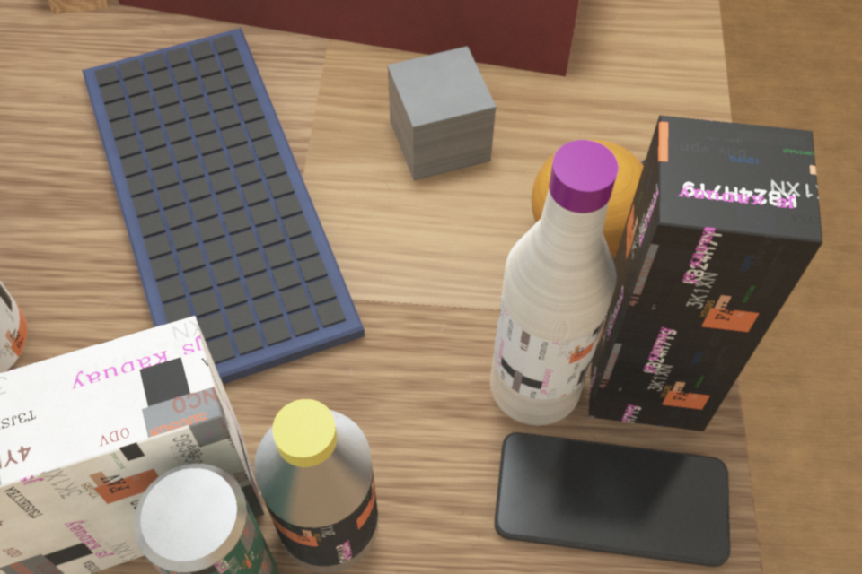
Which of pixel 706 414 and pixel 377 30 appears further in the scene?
pixel 377 30

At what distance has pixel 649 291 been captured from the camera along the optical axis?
49.4cm

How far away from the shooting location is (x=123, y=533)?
54.5cm

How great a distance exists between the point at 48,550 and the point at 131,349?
0.432ft

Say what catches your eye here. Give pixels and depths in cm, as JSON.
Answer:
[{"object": "box", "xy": [703, 267], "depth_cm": 47.0}, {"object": "can", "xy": [200, 525], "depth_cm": 45.8}]

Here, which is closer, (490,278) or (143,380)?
(143,380)

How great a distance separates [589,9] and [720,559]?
470mm

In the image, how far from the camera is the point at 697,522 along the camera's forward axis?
0.59m

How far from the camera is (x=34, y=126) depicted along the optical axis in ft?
2.48

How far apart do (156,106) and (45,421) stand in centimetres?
34.9

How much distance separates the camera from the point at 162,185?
0.71 meters

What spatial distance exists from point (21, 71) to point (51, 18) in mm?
61

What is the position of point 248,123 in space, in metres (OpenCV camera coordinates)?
(-0.139, -0.124, 0.741)

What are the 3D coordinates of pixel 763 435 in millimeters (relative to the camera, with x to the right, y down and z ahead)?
(539, 241, 1580)

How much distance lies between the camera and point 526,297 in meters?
0.51

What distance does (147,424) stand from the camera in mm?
467

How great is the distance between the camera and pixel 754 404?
1.61 metres
